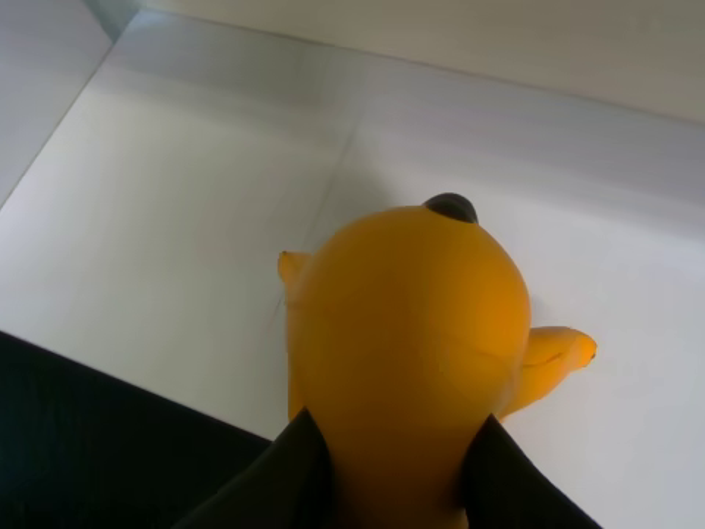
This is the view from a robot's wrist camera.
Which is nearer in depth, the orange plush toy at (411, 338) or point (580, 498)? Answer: orange plush toy at (411, 338)
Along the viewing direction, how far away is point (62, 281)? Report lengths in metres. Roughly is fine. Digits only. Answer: 0.22
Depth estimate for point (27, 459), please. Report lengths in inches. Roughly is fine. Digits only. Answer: 8
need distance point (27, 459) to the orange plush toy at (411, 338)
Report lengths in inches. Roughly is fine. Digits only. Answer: 8
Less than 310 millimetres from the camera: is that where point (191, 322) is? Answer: yes
